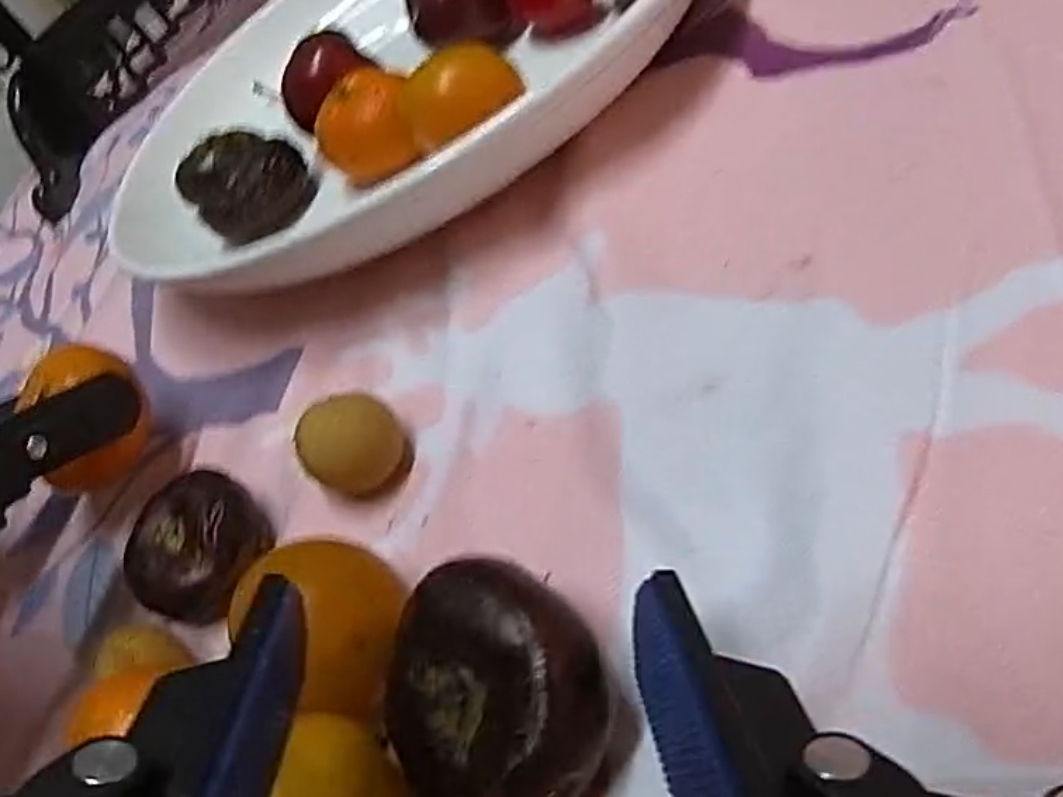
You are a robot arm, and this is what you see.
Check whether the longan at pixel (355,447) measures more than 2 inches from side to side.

No.

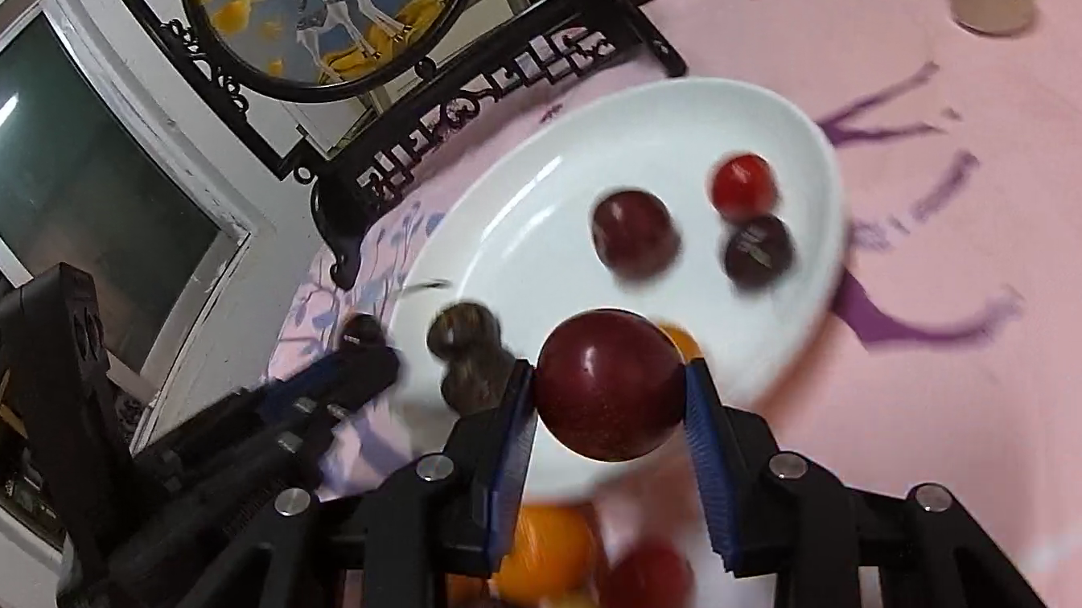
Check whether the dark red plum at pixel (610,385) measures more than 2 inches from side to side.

No.

